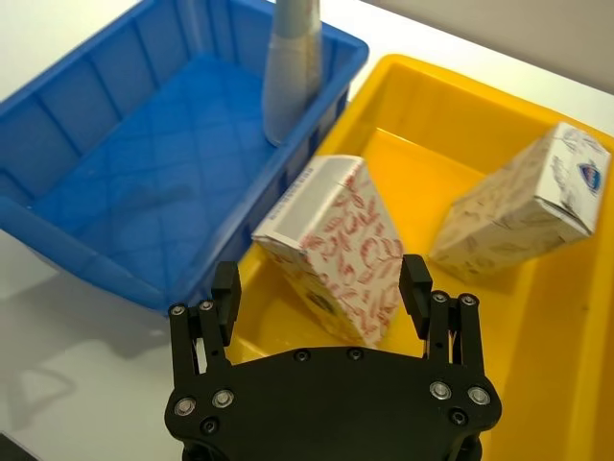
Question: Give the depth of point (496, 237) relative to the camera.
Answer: The camera depth at point (496, 237) is 0.215m.

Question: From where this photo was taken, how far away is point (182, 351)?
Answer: From the viewpoint of this photo, point (182, 351) is 0.135m away.

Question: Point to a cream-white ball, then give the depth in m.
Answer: I can't see the cream-white ball here.

